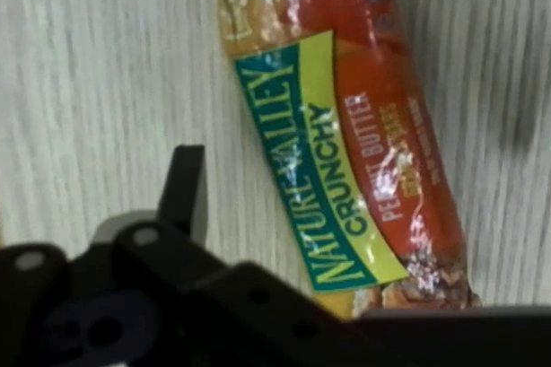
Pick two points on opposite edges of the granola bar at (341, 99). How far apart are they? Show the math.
True size ≈ 4.0 cm
Edges: (253, 120), (418, 81)
Apparent size = √((418 - 253)² + (120 - 81)²) = 170 px
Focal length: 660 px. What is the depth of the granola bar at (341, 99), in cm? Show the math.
Distance from the camera = focal length · true size / apparent size = 660 · 4.0 / 170 = 15.5 cm
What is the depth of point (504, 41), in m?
0.169
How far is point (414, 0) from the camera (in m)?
0.168
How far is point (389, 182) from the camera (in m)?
0.157
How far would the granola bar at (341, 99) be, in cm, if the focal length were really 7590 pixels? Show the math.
Distance from the camera = focal length · true size / apparent size = 7590 · 4.0 / 170 = 178.6 cm
